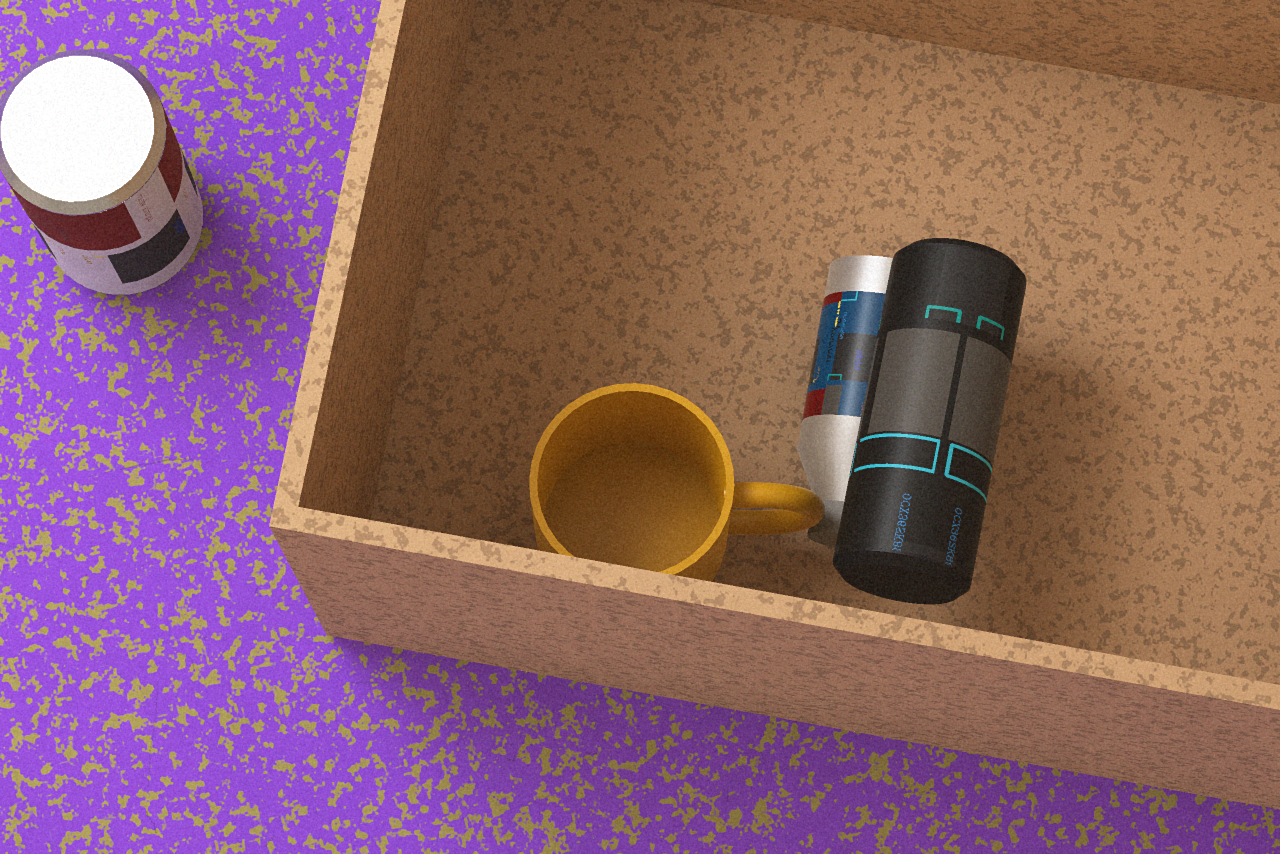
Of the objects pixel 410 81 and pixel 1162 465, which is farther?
pixel 1162 465

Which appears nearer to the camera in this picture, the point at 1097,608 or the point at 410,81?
the point at 410,81

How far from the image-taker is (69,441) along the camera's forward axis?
1360 mm

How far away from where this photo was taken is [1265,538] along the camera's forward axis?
1.35 m

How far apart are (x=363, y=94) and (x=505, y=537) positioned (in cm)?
24.9

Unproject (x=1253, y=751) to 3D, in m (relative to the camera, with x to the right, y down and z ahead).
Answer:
(0.222, 0.117, 1.205)

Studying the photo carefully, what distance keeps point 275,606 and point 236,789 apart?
75mm

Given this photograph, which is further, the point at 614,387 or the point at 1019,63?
the point at 1019,63

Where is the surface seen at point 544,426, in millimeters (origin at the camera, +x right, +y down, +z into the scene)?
(-39, 0, 1359)

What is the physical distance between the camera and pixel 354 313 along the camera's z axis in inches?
46.68

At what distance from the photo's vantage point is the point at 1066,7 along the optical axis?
133.1cm

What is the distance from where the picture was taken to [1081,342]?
4.489 feet

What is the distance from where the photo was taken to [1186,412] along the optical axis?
136.2cm

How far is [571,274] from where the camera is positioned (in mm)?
1374

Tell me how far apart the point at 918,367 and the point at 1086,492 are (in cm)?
12.8

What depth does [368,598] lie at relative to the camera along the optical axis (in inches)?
48.66

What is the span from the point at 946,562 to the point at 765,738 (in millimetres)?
134

